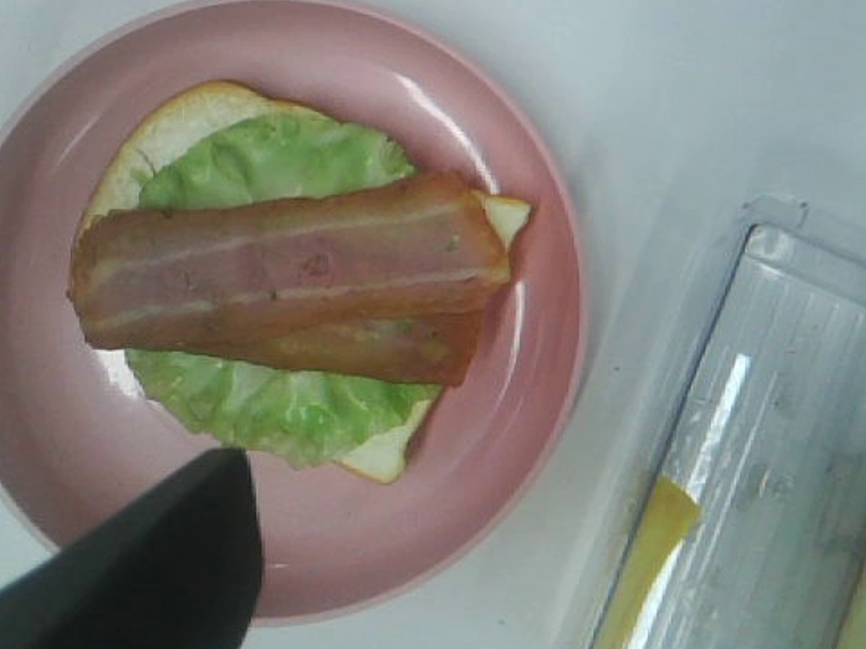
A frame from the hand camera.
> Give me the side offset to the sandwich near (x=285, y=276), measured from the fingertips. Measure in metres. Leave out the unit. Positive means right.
-0.087
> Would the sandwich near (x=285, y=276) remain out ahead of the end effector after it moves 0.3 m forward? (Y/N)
N.
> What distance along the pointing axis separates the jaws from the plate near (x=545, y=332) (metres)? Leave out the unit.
0.194
